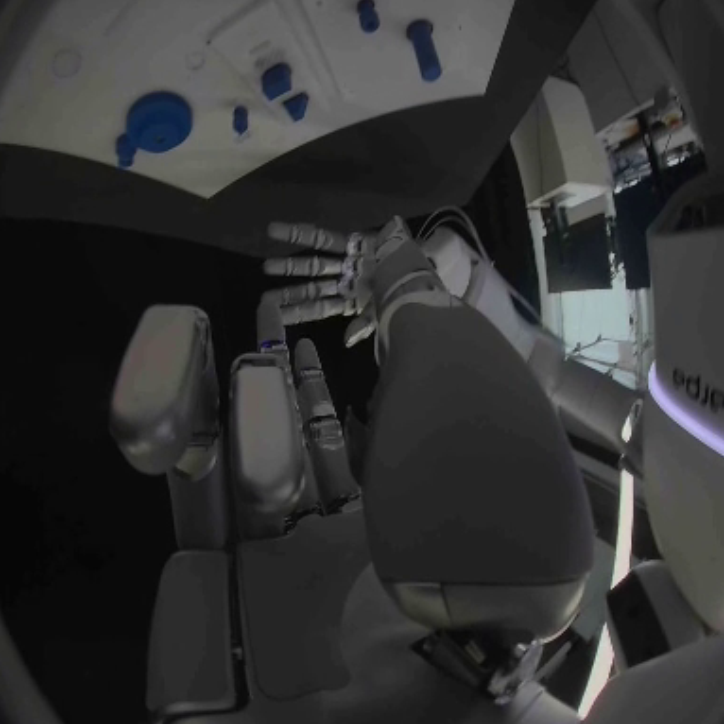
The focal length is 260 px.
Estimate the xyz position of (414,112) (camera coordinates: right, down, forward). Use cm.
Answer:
(6.3, -24.2, 24.7)

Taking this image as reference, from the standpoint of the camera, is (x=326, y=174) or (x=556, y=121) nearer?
(x=326, y=174)

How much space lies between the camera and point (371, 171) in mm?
376

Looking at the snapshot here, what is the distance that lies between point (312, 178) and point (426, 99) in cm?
20.1

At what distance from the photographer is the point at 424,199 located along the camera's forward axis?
1.810ft

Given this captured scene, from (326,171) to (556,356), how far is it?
50.8cm

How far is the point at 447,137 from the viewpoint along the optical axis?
0.306m

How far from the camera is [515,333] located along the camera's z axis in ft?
1.447

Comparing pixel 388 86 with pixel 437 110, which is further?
pixel 437 110

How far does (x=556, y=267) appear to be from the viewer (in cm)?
144.5

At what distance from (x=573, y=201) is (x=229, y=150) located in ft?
6.744

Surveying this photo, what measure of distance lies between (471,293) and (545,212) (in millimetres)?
1736

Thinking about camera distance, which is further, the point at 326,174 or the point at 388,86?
the point at 326,174

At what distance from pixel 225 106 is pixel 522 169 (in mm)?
1840

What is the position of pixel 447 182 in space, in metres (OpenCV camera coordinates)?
(0.179, -0.305, 0.471)

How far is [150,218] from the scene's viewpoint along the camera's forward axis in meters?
0.279

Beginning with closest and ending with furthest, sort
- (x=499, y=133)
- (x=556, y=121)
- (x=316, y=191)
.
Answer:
(x=499, y=133), (x=316, y=191), (x=556, y=121)

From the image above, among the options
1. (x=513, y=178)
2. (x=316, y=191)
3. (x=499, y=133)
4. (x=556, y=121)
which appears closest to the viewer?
(x=499, y=133)

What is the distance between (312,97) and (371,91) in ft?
0.194

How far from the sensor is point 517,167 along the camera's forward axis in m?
1.227

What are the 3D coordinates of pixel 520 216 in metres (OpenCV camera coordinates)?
(0.978, -0.721, 1.292)

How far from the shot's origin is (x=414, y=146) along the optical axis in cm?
32.4

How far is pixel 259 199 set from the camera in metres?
0.366
